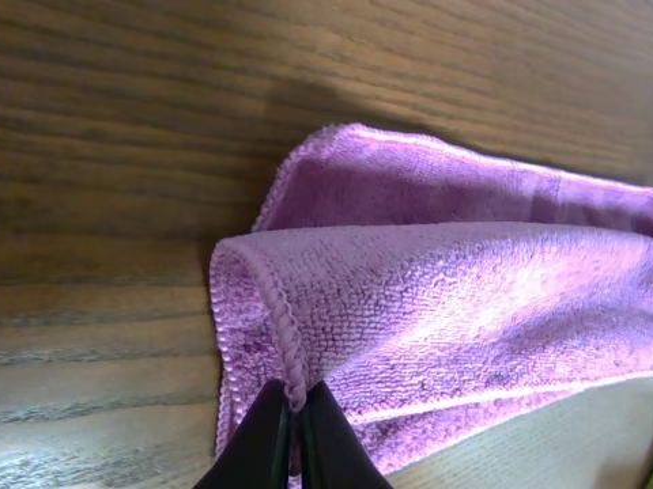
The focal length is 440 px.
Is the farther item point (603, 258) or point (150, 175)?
point (603, 258)

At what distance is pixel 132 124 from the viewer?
0.112 metres

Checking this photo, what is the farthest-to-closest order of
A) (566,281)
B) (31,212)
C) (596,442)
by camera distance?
(596,442) > (566,281) > (31,212)

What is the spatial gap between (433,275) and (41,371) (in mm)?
114

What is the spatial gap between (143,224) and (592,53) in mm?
258

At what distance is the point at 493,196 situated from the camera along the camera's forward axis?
20.0cm

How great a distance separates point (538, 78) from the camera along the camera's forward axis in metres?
0.223

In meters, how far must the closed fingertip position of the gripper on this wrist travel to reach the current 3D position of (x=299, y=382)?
0.012

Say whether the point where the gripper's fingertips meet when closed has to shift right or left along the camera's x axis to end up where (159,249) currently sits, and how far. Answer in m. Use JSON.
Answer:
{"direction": "left", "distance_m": 0.038}

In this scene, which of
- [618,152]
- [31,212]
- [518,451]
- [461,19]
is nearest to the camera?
[31,212]

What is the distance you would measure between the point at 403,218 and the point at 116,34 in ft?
0.370

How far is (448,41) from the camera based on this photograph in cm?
18.2

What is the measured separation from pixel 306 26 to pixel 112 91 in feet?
0.216

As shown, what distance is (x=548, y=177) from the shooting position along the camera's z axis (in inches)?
8.75

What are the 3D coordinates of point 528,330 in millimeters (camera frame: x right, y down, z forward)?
(94, 41, 215)

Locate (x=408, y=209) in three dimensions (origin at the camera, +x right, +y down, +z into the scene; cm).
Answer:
(3.1, -1.3, 17.2)

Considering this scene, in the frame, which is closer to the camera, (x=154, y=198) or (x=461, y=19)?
(x=154, y=198)

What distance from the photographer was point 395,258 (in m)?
0.136

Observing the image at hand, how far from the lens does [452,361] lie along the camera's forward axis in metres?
0.184

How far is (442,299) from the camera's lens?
0.147 meters

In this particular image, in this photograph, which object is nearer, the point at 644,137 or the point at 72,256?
the point at 72,256

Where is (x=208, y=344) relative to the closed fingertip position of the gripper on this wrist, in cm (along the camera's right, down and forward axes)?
(-2.7, -0.3, 3.7)

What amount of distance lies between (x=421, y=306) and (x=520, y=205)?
0.101 metres

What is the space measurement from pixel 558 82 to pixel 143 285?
0.743ft

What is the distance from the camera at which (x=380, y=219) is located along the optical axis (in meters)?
0.165

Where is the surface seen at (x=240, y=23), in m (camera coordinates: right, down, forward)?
(-0.025, -0.065, 0.127)

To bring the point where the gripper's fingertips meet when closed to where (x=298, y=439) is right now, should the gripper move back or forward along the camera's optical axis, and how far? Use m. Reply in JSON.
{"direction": "back", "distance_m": 0.018}
